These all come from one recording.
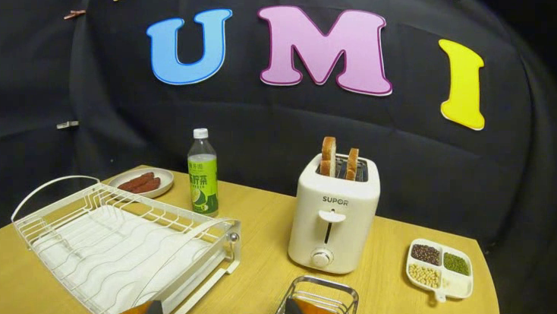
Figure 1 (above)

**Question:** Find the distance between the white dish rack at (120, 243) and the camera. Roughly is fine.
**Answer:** 36 cm

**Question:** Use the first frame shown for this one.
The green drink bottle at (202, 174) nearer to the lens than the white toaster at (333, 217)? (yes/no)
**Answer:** no

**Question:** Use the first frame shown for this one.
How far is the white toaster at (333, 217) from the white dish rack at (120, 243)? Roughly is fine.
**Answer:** 37 cm

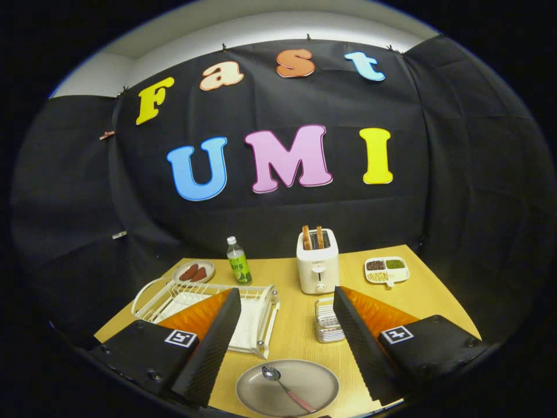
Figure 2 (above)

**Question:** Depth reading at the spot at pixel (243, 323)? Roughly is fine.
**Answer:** 42 cm

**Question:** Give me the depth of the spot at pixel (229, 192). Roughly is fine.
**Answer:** 83 cm

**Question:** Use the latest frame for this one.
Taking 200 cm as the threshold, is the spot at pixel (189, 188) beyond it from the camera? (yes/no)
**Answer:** no

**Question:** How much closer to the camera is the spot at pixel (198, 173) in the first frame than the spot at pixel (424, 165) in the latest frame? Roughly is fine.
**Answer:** 29 cm

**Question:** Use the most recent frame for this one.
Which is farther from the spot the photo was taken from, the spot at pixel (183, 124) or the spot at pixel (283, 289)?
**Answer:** the spot at pixel (183, 124)

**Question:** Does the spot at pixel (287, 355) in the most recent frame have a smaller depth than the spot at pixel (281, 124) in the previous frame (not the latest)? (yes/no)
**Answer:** yes

